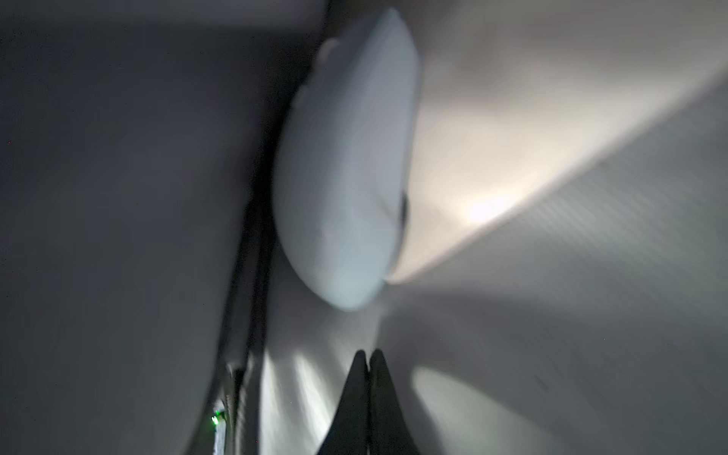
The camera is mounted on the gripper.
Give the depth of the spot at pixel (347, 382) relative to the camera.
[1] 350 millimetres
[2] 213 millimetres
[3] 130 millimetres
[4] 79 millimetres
4
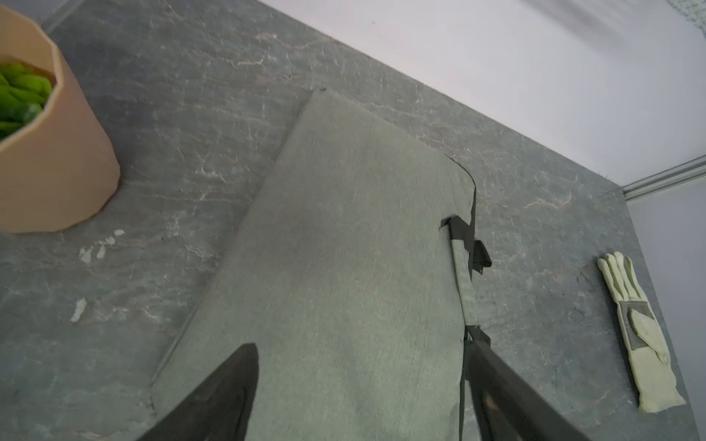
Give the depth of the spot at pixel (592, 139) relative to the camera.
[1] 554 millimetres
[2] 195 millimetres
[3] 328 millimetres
1
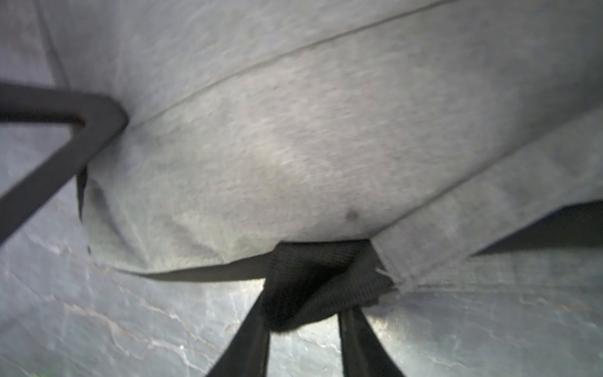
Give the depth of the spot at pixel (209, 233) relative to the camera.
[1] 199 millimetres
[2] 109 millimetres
2
